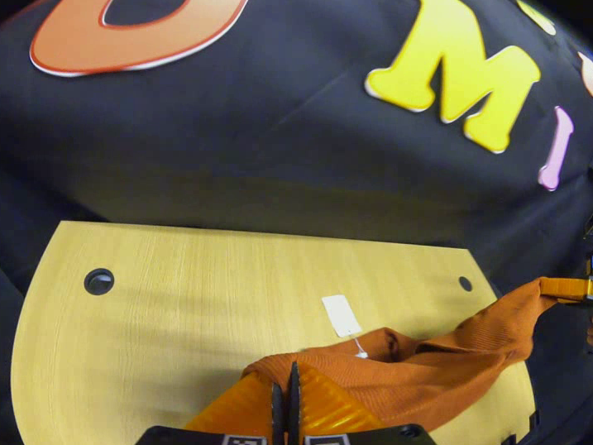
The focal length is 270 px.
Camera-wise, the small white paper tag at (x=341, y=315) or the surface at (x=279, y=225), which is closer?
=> The small white paper tag at (x=341, y=315).
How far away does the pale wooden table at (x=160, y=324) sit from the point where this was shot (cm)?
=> Approximately 31.4 cm.
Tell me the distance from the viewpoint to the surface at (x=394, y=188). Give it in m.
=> Approximately 0.483 m.
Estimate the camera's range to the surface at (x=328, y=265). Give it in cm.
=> Approximately 50.1 cm.
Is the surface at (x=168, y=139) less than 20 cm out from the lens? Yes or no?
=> No.
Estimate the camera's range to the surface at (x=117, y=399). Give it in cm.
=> Approximately 20.2 cm.
